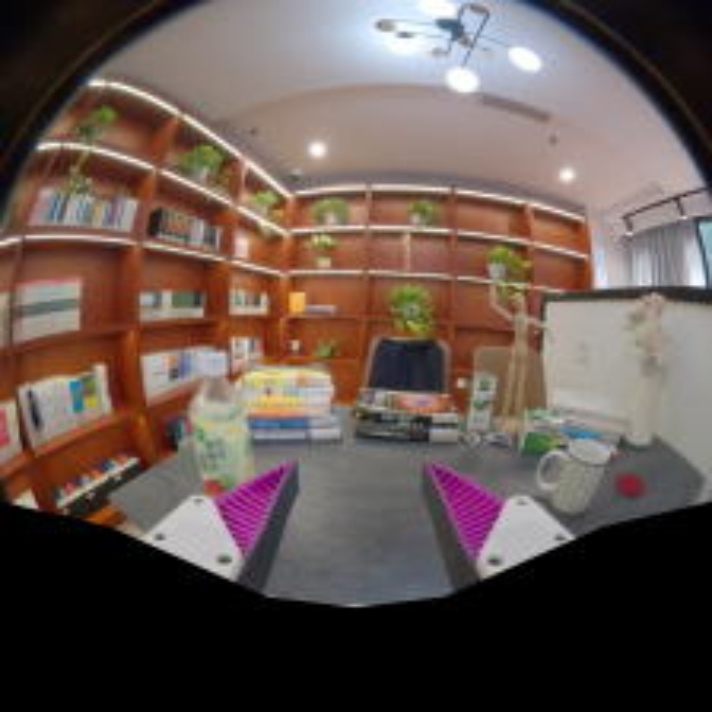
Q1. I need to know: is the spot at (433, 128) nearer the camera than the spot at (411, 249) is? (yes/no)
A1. yes

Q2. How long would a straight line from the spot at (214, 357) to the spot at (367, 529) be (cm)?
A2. Best guess: 25.4 cm.

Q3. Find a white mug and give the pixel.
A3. (573, 475)

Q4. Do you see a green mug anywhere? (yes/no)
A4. no

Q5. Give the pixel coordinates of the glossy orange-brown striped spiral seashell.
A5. I don't see any glossy orange-brown striped spiral seashell in this image.

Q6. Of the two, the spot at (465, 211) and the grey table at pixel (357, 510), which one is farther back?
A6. The spot at (465, 211), it's more distant.

